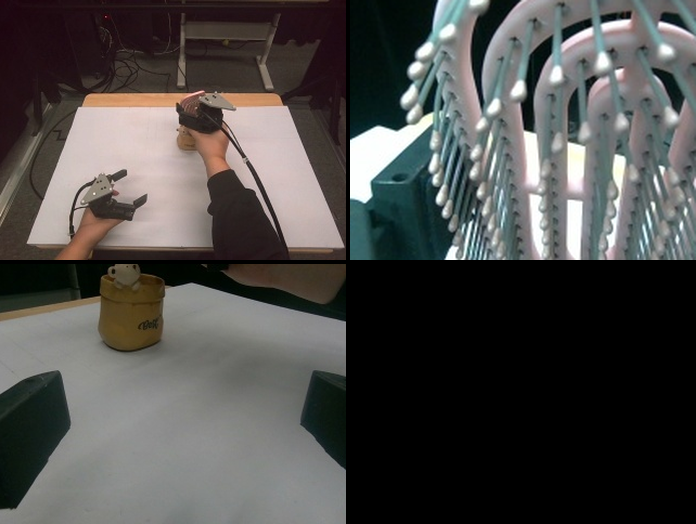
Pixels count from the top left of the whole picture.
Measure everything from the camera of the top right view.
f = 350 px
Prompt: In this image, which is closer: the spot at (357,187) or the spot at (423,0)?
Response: The spot at (357,187)

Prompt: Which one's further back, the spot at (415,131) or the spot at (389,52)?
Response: The spot at (389,52)

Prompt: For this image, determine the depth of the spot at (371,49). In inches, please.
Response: 47.0 inches

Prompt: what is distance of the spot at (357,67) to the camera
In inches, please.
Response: 46.0 inches

